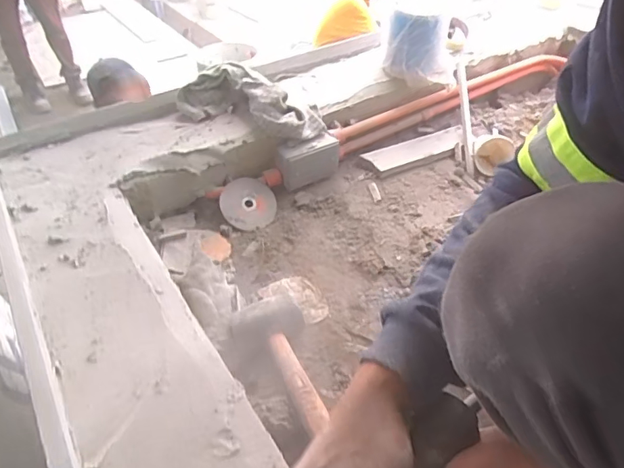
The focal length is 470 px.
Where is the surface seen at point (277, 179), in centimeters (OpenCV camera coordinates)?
(-6.5, -10.4, 90.5)

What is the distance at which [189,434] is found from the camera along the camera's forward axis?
0.454 metres

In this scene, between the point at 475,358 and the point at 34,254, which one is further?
the point at 34,254

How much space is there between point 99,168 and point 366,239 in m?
0.477

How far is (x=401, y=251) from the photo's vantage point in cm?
82.0

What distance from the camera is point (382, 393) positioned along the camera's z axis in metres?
0.303

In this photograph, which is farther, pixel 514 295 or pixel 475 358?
pixel 475 358

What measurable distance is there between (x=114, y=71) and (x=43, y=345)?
4.540 feet

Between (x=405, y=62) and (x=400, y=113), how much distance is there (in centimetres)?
10.7

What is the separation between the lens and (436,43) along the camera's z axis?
99.8 centimetres

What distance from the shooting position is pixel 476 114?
1139 mm

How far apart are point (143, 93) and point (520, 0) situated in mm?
1285

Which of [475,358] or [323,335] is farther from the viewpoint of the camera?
[323,335]

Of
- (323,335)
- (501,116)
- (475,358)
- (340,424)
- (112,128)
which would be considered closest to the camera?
(475,358)

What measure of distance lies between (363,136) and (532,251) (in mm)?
840

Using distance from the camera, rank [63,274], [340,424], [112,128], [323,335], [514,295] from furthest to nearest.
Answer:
[112,128], [323,335], [63,274], [340,424], [514,295]

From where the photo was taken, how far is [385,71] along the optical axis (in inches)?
40.75

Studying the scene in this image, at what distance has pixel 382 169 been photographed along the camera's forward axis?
97.3 cm

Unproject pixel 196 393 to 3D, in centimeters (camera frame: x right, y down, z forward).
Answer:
(-11.9, 16.4, 48.8)

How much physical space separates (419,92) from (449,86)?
7.1 centimetres

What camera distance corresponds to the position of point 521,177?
355mm

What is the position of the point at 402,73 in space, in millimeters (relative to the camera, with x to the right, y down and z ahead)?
(194, -346, 1019)

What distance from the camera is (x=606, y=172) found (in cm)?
28.8
